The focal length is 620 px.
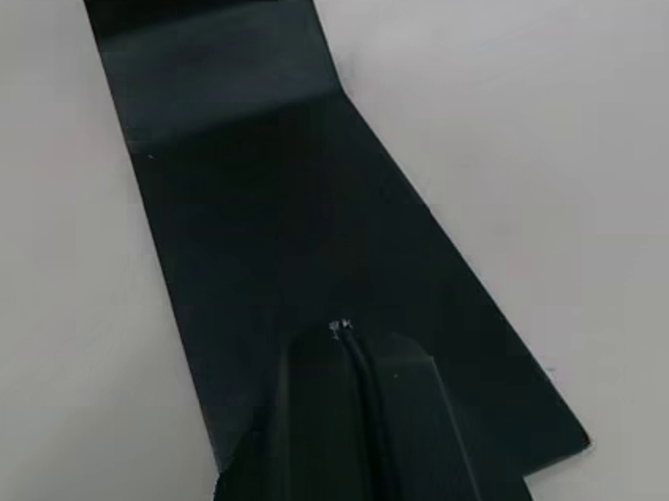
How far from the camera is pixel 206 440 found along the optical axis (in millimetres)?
103

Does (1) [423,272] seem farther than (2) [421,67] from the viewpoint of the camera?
No

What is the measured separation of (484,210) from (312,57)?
5.5 cm

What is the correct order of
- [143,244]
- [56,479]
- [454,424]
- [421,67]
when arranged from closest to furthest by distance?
[454,424], [56,479], [143,244], [421,67]

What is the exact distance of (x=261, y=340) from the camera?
0.357 ft

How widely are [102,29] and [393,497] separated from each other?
0.383ft

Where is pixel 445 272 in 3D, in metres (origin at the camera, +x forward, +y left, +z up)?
(0.120, -0.021, -0.005)

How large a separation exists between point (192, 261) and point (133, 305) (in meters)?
0.014

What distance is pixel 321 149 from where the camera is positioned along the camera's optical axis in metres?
0.142

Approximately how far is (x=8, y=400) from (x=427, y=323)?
77mm

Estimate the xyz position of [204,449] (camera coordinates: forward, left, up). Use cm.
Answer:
(10.2, 2.2, -3.3)

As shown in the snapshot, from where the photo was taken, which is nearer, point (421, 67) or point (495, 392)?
point (495, 392)

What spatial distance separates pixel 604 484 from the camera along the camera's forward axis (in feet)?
0.331

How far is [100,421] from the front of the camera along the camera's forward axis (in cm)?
10.5

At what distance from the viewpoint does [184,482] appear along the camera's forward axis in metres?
0.098

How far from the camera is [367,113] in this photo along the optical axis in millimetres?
160

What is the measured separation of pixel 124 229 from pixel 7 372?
0.037 m

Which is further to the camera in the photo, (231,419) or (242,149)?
(242,149)

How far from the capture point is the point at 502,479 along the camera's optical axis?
66mm

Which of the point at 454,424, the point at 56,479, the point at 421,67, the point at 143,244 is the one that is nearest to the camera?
the point at 454,424

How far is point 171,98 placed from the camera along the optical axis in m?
0.142

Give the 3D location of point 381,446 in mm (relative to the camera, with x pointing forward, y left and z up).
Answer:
(64, -5, -20)
